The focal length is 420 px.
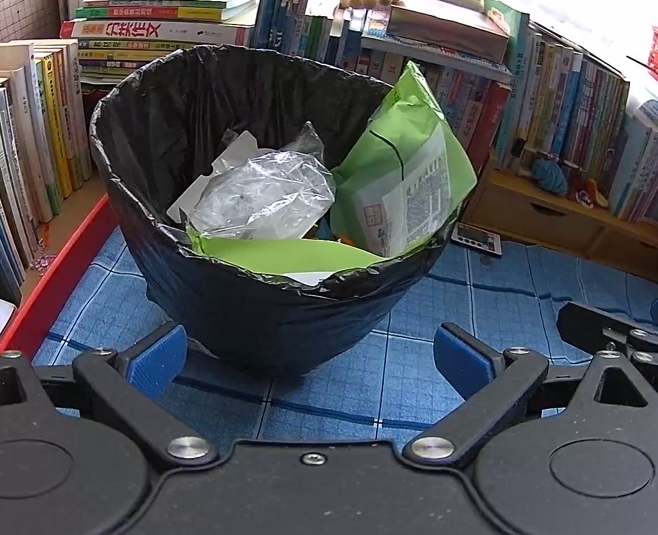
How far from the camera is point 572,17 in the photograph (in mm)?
600

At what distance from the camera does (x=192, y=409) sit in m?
0.37

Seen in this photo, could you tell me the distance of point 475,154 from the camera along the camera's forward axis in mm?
554

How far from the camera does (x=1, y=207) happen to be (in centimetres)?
34.7

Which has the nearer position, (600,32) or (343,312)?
(343,312)

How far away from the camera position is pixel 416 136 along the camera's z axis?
11.67 inches

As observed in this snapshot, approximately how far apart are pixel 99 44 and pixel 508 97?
58.3 cm

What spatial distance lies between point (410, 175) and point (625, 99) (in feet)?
1.57

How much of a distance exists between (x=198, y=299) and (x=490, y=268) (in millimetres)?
468

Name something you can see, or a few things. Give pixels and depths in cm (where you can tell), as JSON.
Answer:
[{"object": "crumpled clear plastic bag", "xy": [260, 198]}, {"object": "green packet", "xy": [405, 187], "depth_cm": 32.0}, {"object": "black liner", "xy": [260, 299], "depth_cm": 19.9}]

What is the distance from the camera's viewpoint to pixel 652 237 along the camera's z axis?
578 millimetres

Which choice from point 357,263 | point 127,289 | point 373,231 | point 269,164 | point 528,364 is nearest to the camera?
point 528,364

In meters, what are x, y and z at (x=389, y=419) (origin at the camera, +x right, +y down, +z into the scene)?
(0.061, 0.154, 0.398)

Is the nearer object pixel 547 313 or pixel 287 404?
pixel 287 404

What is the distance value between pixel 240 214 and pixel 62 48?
0.37m

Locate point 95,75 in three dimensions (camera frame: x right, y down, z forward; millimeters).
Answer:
(-331, -266, 475)

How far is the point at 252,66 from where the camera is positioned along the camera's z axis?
385 mm

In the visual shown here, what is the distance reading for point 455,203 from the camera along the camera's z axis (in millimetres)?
240
